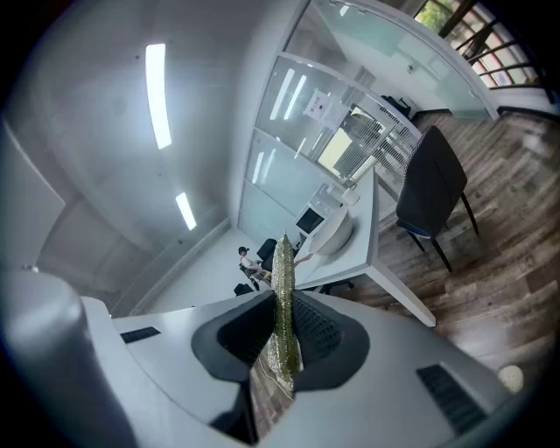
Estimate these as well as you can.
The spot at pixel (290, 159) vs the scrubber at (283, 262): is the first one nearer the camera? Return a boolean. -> false
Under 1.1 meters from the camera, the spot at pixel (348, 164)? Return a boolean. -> false
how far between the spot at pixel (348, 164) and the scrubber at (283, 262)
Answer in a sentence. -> The estimated distance from the scrubber at (283, 262) to the spot at pixel (348, 164) is 1.87 meters.
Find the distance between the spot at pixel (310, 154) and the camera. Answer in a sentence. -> In camera coordinates, the spot at pixel (310, 154) has a depth of 1.75 meters.
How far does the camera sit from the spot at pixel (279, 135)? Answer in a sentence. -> The camera's distance to the spot at pixel (279, 135) comes out to 1.79 meters.
